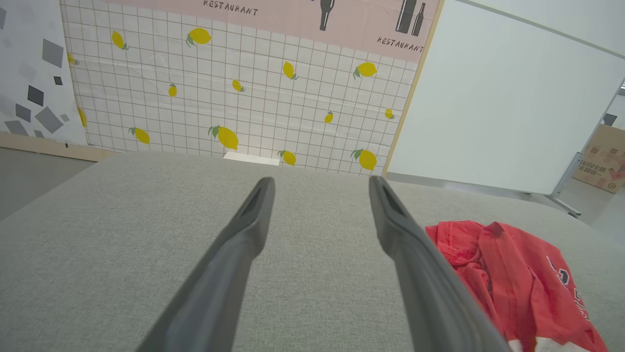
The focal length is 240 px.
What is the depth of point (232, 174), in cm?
42.3
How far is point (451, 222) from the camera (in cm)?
31.5
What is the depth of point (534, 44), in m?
0.97
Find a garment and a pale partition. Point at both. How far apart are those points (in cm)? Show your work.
Garment: at (512, 279), depth ≈ 22.0 cm
Pale partition: at (503, 98), depth ≈ 107.5 cm
Offset across the image ≈ 82.0 cm
Depth offset = 107.5 - 22.0 = 85.5 cm
Straight-line distance = √(offset across the image² + depth offset²) = √(82.0² + 85.5²) = 118.5 cm
